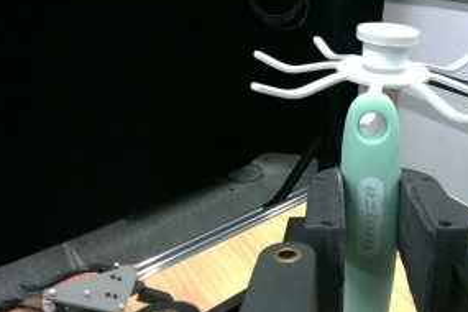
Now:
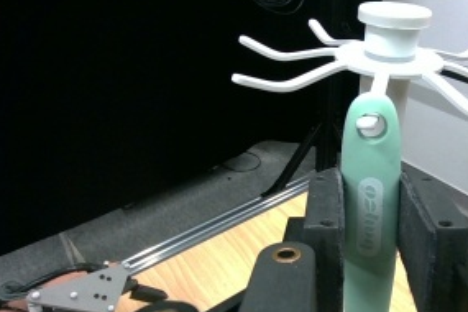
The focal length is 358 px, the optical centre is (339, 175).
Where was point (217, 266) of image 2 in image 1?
[221, 272]
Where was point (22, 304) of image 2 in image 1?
[36, 303]
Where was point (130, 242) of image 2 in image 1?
[133, 252]
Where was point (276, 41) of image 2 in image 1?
[284, 55]
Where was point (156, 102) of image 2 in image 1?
[162, 114]
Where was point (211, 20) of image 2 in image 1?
[216, 35]
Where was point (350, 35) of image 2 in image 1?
[350, 49]
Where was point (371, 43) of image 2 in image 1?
[368, 58]
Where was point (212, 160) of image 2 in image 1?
[215, 171]
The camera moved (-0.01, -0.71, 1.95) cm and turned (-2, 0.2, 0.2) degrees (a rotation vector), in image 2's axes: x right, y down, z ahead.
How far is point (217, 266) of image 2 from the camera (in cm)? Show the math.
Same point in image 1: (221, 272)
Lens distortion: small
Corrected for the turn = (221, 272) rotated by (2, -0.2, -0.2) degrees = (221, 259)
Disparity in y = 259 - 266 = -7 px, too small to triangulate
Depth by eye ~ 57.0 cm
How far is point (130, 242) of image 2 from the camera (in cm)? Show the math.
Same point in image 1: (133, 252)
Lens distortion: small
Corrected for the turn = (133, 252) rotated by (2, -0.2, -0.2) degrees = (133, 240)
Disparity in x = 133 - 130 = 3 px, too small to triangulate
Depth by eye ~ 139.2 cm
